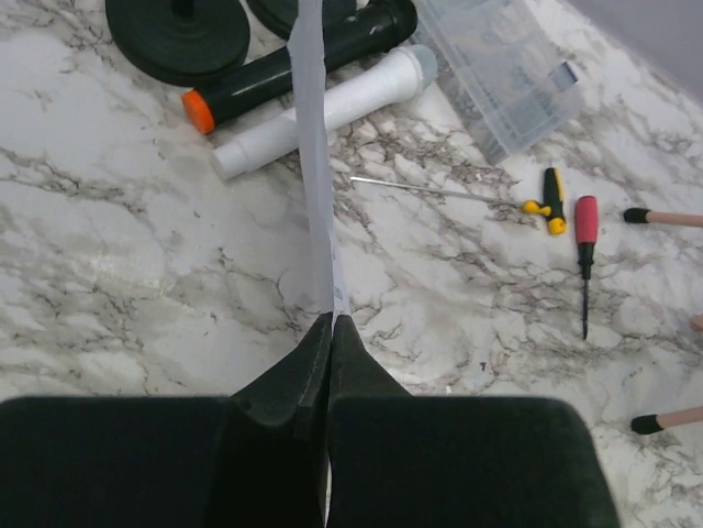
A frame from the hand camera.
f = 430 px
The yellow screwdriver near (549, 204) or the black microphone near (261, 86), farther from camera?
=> The yellow screwdriver
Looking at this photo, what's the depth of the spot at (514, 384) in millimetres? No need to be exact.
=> 428 mm
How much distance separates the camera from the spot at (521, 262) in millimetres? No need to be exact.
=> 459 mm
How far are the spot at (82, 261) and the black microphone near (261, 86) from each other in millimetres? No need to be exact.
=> 193 mm
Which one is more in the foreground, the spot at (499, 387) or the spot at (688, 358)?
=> The spot at (499, 387)
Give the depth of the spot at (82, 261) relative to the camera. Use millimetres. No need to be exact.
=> 307 mm
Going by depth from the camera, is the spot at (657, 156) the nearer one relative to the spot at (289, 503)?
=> No
